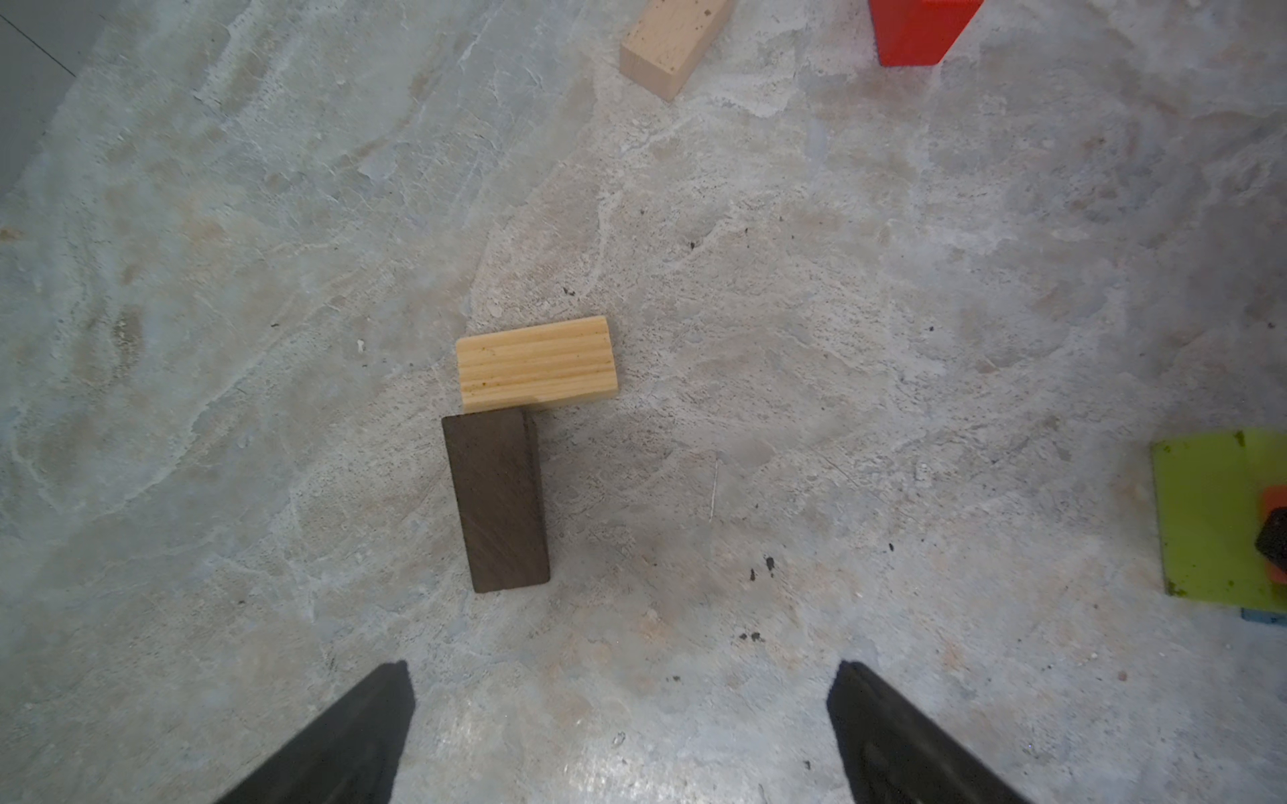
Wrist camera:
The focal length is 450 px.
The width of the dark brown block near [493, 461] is 1.2 inches.
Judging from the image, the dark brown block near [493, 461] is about 2.5 inches long.
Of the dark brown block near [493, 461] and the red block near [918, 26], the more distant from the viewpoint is the red block.
